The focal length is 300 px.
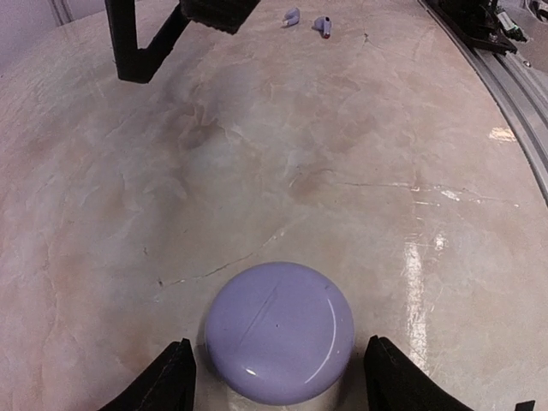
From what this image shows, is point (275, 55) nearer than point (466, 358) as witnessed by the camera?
No

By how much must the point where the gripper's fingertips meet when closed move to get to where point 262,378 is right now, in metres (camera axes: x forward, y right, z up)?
(-0.015, -0.005, 0.000)

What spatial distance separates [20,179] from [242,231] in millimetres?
184

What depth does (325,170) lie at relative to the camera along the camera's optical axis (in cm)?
14.8

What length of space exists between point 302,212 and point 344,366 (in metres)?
0.070

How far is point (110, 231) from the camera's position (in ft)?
0.448

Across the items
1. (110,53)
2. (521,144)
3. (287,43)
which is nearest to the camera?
(521,144)

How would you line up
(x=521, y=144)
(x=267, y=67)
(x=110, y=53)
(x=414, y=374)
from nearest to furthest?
1. (x=414, y=374)
2. (x=521, y=144)
3. (x=267, y=67)
4. (x=110, y=53)

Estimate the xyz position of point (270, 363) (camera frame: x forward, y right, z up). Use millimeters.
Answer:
(81, -1, -46)

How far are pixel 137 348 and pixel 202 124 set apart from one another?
13.1cm

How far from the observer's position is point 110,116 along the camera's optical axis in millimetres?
197

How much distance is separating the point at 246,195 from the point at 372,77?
5.25 inches

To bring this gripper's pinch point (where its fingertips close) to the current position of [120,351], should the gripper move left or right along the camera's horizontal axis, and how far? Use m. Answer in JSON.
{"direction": "left", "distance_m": 0.064}

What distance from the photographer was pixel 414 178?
0.142 meters

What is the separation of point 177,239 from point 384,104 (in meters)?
0.147

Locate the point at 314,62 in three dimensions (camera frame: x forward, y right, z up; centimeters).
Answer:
(21.3, 3.1, 11.0)

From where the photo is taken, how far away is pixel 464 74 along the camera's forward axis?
0.202 metres

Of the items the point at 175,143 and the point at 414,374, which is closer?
the point at 414,374

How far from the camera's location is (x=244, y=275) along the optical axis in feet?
0.334

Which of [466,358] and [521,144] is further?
[521,144]

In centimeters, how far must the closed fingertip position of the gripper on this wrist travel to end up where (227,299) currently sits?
2.6

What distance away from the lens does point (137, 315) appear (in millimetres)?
111

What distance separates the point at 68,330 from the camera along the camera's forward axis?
0.107m

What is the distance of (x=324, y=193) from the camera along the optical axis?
0.140 metres

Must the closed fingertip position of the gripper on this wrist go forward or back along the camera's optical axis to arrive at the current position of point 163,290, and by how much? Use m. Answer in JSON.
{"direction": "forward", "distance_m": 0.023}

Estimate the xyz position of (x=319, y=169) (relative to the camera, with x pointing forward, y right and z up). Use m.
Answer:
(0.149, 0.022, 0.018)

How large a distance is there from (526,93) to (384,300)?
23.3cm
